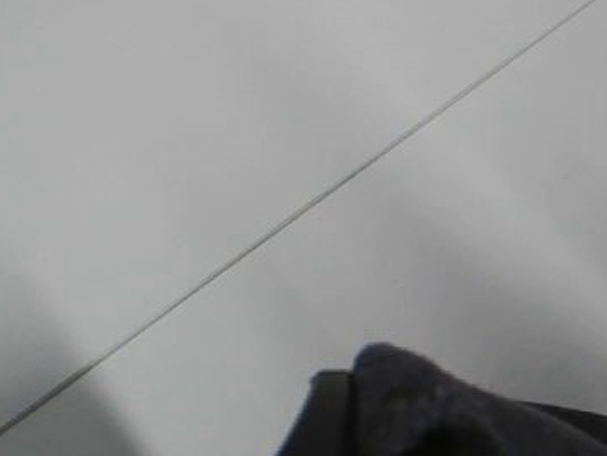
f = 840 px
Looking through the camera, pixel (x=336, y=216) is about 538 mm away.
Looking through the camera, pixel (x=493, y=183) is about 523 mm away.
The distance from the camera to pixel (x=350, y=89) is 575 mm.
